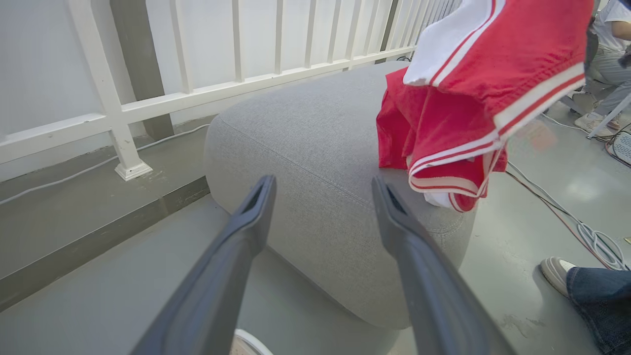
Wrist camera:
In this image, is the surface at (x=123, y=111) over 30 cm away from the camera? Yes.
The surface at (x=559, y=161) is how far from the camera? 134 cm.
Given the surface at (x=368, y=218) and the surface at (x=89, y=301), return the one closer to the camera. The surface at (x=368, y=218).
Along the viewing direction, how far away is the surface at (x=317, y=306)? 53 cm.
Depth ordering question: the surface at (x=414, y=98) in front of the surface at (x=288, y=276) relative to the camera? Yes.
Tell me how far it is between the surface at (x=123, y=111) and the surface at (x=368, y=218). 64 cm.
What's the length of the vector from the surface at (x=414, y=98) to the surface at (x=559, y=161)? 169 cm.
